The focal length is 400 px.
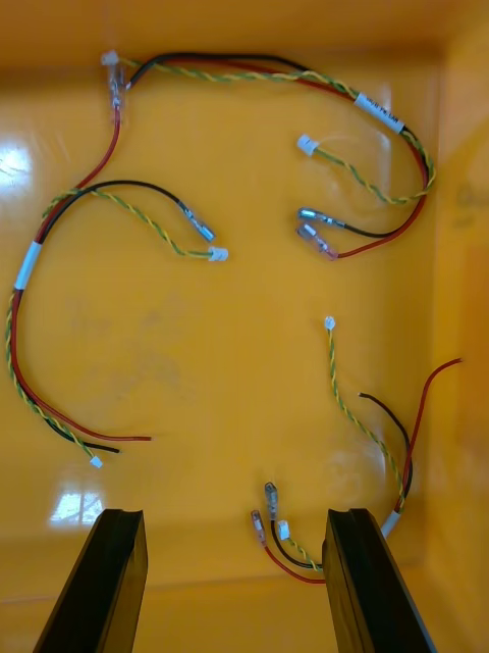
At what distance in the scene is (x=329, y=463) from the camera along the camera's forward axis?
0.701 ft

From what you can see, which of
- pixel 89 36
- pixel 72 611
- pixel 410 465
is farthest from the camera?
pixel 410 465

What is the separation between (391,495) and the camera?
0.723 feet

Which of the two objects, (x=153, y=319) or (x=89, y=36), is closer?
(x=89, y=36)

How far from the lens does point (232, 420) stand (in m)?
0.205

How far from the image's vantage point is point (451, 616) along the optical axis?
20.7 cm

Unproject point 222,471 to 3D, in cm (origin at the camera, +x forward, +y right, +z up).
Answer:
(21.2, -0.7, -7.7)

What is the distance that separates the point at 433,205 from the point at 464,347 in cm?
6.6

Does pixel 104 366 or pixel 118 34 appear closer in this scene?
pixel 118 34

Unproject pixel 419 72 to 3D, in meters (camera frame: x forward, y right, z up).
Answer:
(0.172, 0.079, 0.110)

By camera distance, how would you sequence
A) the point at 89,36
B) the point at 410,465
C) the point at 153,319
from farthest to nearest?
the point at 410,465, the point at 153,319, the point at 89,36

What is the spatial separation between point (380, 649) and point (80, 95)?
0.664ft

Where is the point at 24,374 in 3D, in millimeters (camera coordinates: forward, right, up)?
(195, -103, -24)

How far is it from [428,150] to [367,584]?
17.5 centimetres

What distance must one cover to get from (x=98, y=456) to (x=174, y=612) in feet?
0.317

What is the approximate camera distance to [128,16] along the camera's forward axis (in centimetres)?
14.1

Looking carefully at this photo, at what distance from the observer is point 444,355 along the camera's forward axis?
0.195 meters

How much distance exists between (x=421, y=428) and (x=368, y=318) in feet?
0.223

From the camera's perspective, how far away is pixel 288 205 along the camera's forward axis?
18.2 cm

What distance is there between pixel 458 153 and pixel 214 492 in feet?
0.653

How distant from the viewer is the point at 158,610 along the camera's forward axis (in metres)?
0.218

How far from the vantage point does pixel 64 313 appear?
7.42 inches

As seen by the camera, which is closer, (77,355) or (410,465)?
(77,355)
